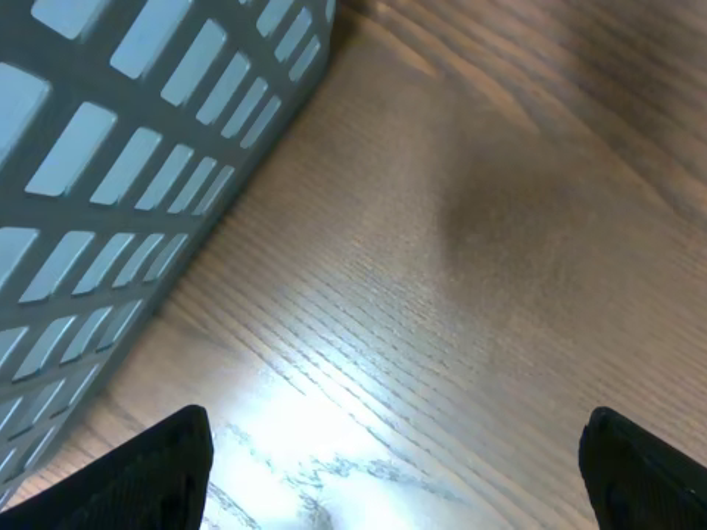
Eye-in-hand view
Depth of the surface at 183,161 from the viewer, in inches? Its depth is about 6.9 inches.
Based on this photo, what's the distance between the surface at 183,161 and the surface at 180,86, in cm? Somewhere around 3.6 centimeters.
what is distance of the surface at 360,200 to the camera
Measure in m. 0.258 meters from the camera.
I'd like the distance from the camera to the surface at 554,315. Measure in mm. It's about 239 millimeters away.
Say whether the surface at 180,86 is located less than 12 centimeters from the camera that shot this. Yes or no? No
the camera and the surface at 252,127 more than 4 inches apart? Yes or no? Yes
